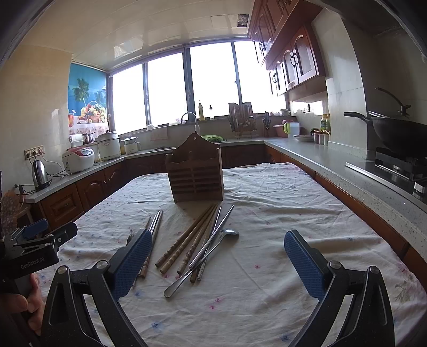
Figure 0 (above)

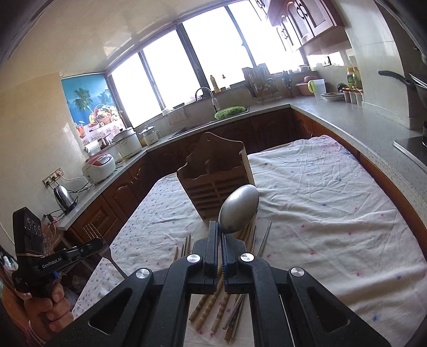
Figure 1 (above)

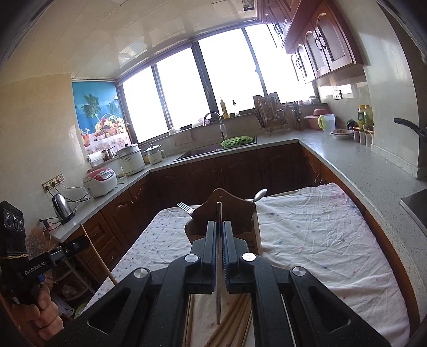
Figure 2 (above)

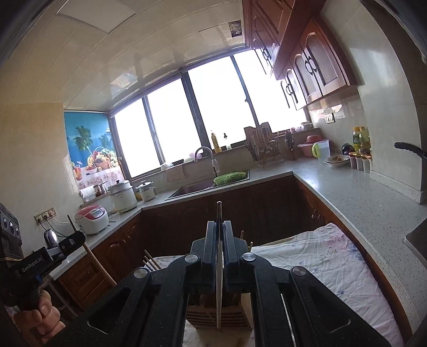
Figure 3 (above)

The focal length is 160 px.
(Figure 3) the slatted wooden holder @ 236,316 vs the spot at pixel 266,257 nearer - The slatted wooden holder @ 236,316.
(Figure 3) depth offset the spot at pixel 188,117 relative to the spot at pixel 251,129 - 295 mm.
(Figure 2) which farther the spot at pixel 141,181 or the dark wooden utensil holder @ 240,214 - The spot at pixel 141,181.
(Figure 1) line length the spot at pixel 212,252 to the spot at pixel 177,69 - 2138 mm.
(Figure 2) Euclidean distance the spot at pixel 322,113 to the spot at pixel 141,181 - 1802 mm.
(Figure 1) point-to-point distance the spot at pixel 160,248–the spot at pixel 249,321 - 259 mm.
